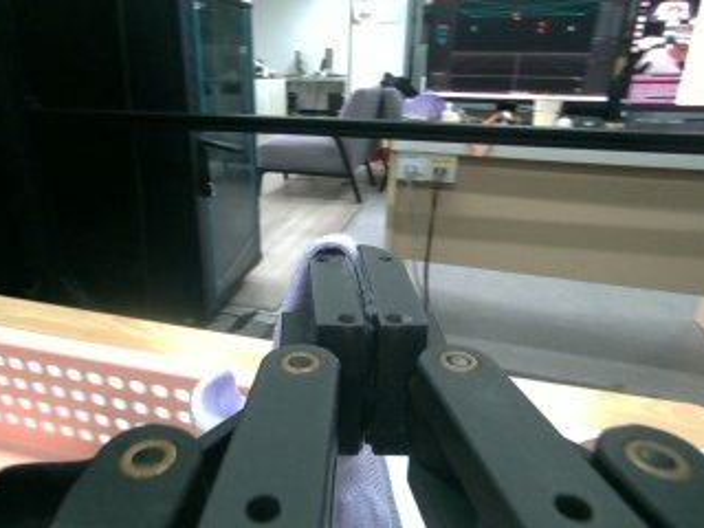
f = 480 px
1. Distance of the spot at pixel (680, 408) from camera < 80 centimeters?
Yes.
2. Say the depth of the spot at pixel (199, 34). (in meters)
About 1.443 meters.
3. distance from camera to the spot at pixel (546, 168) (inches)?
About 55.5 inches.
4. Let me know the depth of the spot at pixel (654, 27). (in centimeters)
About 152.7 centimeters.
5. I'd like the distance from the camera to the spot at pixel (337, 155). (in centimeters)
About 342.4 centimeters.
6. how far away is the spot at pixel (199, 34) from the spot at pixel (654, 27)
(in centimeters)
About 139.6 centimeters.
